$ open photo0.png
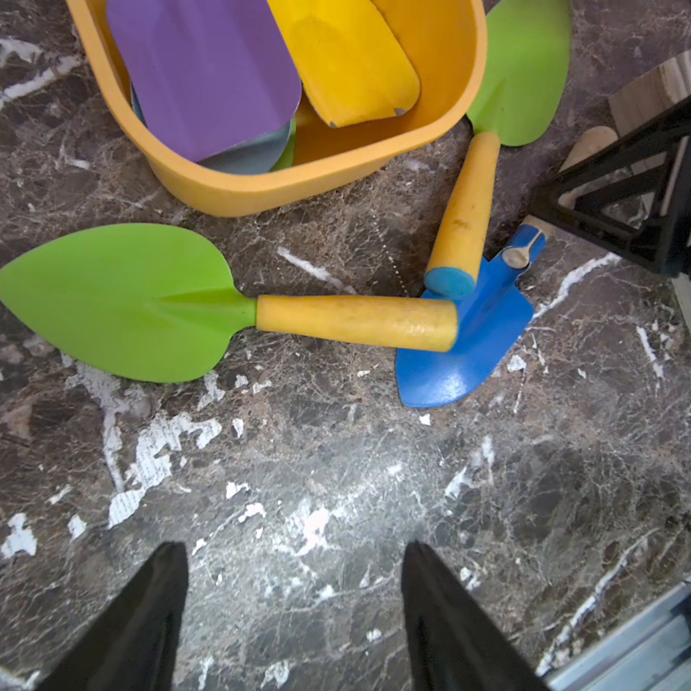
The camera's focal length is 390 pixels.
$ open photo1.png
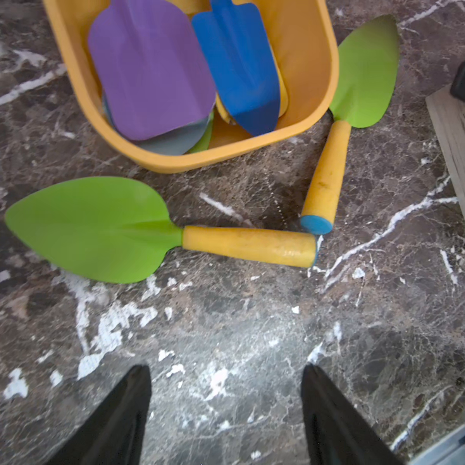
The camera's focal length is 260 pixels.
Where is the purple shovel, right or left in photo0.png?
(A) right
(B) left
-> B
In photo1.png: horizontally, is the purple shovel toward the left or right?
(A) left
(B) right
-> A
